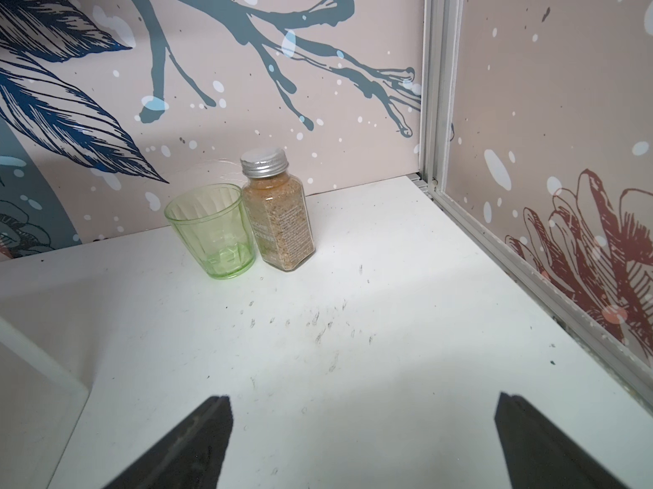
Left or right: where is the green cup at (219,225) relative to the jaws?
Left.

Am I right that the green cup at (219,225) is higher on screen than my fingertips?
Yes.

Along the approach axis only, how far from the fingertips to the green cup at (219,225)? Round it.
Around 0.19 meters.

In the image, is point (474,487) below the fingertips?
Yes.

